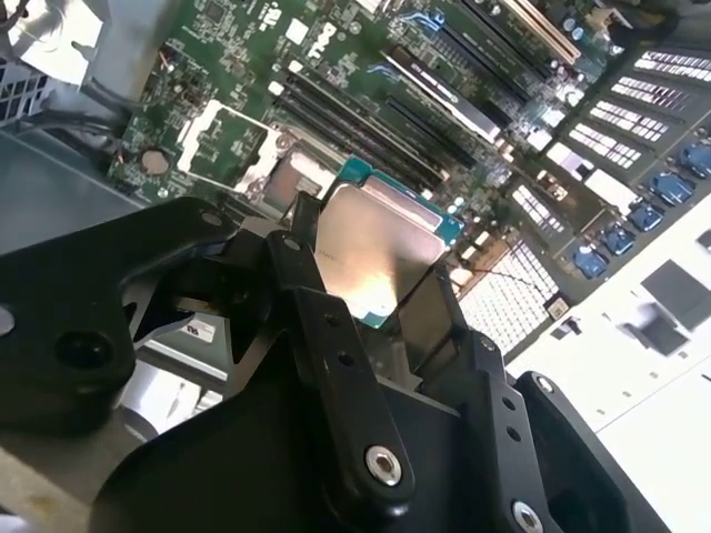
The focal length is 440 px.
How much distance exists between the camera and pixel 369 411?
70mm

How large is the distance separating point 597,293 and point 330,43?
248mm

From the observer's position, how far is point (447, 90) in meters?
0.271

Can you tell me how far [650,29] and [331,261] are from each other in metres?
0.267

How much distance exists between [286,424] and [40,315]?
40 millimetres

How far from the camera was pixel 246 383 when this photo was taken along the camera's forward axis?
93mm

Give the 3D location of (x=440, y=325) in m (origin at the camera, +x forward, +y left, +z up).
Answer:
(0.130, -0.025, -0.018)

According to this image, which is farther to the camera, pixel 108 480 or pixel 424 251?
pixel 424 251

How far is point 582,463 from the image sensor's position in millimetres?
92

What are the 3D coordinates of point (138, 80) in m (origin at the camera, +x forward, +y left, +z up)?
(0.343, 0.170, 0.146)

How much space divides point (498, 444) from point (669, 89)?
0.302 meters

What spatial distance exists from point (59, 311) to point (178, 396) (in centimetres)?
48.0

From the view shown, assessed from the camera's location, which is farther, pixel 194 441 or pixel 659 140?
pixel 659 140

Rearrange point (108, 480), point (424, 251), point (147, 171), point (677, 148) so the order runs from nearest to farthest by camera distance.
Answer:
point (108, 480)
point (424, 251)
point (677, 148)
point (147, 171)

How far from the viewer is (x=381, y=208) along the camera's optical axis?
0.136 metres

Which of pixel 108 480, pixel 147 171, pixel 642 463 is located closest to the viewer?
pixel 108 480

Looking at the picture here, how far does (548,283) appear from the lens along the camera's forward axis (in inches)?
11.99

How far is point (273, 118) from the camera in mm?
343

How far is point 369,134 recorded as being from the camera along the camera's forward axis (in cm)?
34.9

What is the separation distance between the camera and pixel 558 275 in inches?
11.86

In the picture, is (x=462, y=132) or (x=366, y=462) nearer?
(x=366, y=462)

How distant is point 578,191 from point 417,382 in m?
0.236

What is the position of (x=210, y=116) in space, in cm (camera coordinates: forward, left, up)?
(31.3, 10.3, 10.7)
